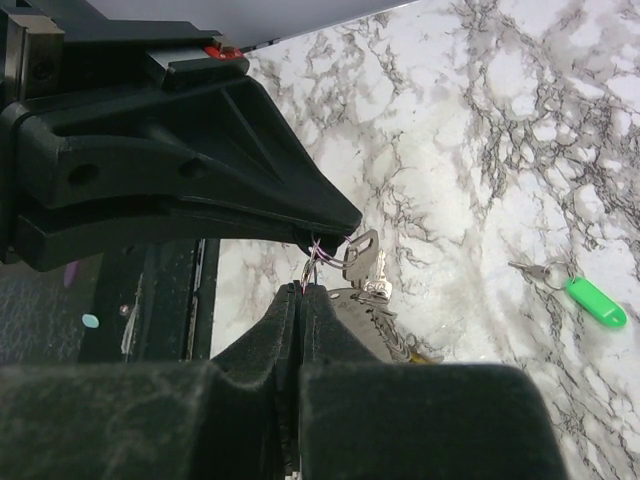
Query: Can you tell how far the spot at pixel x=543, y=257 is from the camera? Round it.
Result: 13 inches
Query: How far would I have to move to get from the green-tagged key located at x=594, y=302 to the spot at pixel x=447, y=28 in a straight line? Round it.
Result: 16 inches
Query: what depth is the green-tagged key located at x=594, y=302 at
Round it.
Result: 12 inches
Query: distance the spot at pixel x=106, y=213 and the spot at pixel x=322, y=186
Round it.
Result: 3 inches
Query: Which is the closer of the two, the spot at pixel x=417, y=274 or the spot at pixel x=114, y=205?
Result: the spot at pixel x=114, y=205
